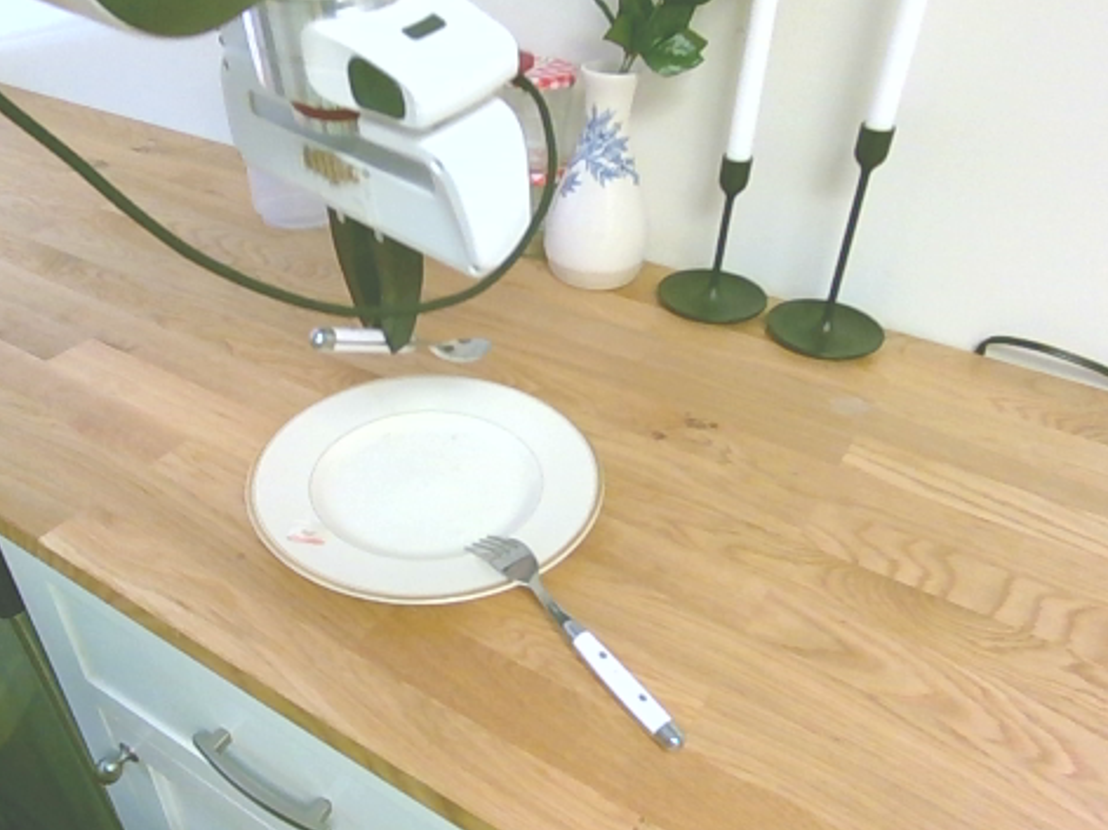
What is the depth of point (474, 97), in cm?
39.9
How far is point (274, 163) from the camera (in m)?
0.518
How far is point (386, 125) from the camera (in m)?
0.411
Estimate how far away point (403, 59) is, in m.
0.389
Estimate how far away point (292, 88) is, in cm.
42.2
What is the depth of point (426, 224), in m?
0.447
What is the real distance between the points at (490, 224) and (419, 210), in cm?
3.9
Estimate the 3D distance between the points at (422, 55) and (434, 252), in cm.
9.5
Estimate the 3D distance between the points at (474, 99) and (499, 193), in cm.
4.4
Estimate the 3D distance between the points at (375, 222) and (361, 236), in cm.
3.9
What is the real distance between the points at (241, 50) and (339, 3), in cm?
11.3
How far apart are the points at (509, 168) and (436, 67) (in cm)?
5.7
